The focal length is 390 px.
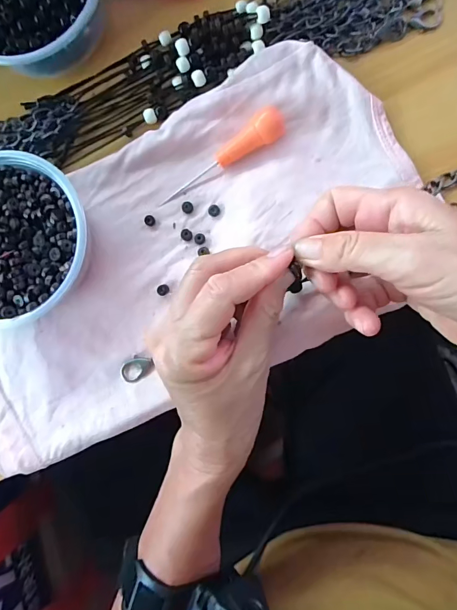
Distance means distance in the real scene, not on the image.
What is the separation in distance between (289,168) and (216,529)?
247mm

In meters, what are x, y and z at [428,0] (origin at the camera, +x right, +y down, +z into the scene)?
(0.140, -0.214, 0.259)

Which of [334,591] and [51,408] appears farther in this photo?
[334,591]

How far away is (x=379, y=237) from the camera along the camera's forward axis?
0.183 m

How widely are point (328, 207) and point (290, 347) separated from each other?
0.317 feet

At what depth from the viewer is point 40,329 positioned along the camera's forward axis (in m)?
0.274

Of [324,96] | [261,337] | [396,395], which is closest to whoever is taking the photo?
[261,337]

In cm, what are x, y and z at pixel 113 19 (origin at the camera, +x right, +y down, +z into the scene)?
(-8.8, -21.8, 27.7)

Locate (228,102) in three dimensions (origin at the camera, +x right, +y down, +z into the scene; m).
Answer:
(0.000, -0.139, 0.257)

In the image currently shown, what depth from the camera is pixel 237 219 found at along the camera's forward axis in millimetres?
266

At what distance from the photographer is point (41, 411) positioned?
0.905 feet

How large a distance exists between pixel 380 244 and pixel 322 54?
160 mm

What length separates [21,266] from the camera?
243 mm

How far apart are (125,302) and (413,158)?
222 mm

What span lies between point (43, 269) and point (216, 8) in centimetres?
22.5

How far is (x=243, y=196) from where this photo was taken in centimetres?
26.4

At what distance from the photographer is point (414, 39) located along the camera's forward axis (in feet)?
0.860

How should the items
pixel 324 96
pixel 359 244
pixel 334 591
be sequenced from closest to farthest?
pixel 359 244
pixel 324 96
pixel 334 591

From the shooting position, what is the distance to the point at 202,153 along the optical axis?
27.0cm

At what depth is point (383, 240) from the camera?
181 millimetres

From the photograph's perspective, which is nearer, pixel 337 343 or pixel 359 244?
pixel 359 244

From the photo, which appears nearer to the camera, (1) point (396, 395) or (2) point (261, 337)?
(2) point (261, 337)

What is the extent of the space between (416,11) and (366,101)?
80mm
